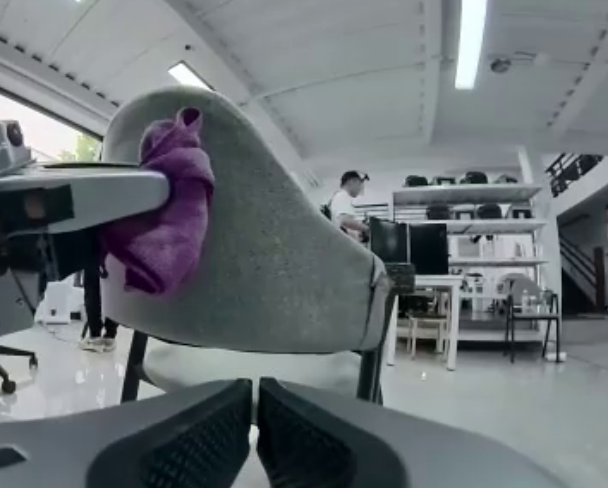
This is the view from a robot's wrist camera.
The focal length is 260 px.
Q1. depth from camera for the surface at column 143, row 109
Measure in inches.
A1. approx. 8.9 in

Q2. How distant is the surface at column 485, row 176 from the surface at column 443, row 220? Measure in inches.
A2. approx. 34.2 in

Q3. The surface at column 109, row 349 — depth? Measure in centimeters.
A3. approx. 161.1 cm

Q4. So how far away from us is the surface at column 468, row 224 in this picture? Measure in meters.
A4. approx. 2.852 m

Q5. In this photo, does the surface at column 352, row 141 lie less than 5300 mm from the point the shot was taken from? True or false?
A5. true

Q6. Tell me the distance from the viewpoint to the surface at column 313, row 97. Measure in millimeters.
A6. approx. 3019 mm

